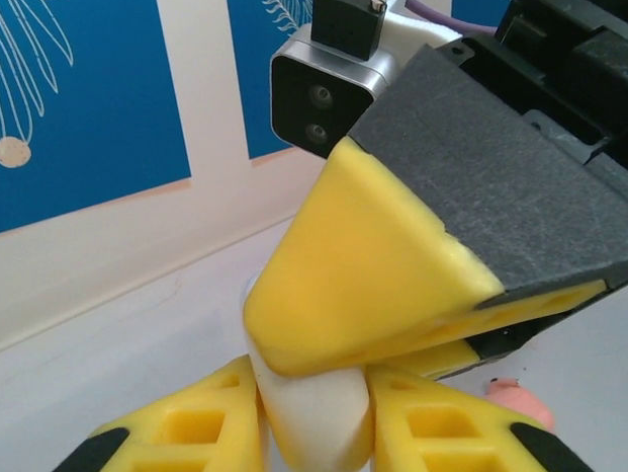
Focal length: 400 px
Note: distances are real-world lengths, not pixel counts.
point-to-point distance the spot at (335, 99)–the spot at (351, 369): 4 inches
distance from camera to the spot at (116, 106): 21 inches
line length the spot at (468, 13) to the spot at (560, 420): 26 inches
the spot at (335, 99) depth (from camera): 5 inches
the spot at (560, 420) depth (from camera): 13 inches
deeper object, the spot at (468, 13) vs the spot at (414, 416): the spot at (468, 13)
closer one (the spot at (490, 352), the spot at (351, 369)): the spot at (351, 369)
